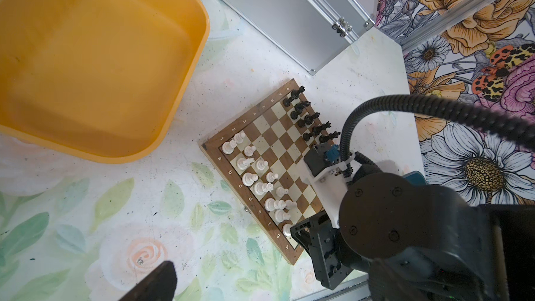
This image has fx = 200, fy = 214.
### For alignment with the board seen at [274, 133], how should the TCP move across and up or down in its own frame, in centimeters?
Right 0.4 centimeters; down 3.6 centimeters.

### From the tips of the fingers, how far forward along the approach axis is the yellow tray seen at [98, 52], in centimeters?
Around 23.0 centimeters.

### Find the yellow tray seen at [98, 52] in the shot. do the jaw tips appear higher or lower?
Lower.

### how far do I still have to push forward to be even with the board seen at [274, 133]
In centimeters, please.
Around 28.5 centimeters.

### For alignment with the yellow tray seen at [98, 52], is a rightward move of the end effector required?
No.

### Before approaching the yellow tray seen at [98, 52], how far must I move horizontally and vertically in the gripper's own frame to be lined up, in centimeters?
Left 22.4 centimeters; up 8.7 centimeters.

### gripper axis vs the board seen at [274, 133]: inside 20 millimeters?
No.

